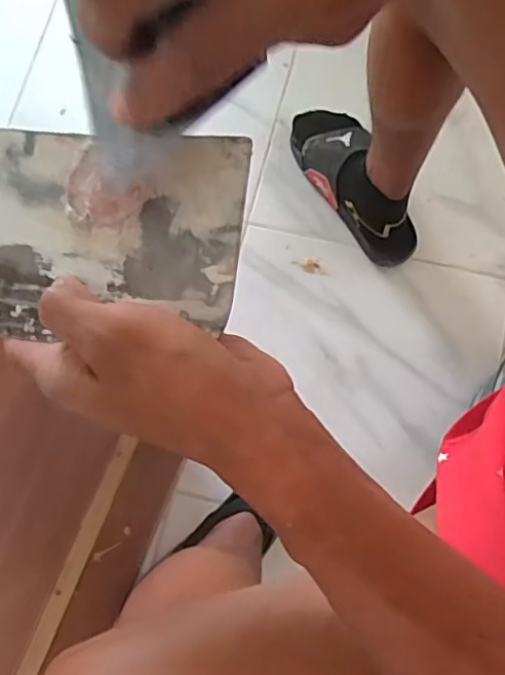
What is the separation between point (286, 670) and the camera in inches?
10.07

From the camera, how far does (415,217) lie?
847 mm

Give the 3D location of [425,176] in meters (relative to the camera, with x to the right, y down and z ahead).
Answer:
(0.258, -0.239, 0.858)

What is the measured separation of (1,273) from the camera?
0.933 ft

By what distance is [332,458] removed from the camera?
24.0cm

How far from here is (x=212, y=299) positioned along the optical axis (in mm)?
254

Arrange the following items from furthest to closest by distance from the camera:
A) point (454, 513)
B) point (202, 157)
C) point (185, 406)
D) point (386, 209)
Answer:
point (386, 209) > point (454, 513) > point (202, 157) > point (185, 406)

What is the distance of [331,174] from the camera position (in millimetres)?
814

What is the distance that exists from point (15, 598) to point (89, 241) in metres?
0.546

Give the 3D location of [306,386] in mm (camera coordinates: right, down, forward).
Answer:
(77, 70, 814)

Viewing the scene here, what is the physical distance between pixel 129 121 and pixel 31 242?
3.30 inches

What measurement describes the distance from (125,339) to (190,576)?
0.247 meters

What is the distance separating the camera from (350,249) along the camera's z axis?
2.788 feet

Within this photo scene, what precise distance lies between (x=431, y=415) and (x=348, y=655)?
559 mm

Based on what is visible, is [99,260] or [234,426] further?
[99,260]

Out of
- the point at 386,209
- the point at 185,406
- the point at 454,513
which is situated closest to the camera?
the point at 185,406

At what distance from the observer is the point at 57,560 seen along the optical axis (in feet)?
2.331

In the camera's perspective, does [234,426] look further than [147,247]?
No

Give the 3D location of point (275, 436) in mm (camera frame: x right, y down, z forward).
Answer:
(9, 38, 226)

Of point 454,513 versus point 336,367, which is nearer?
point 454,513

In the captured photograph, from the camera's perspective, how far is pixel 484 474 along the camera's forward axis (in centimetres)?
36.8

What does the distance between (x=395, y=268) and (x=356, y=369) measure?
0.160m

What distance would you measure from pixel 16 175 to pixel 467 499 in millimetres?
311
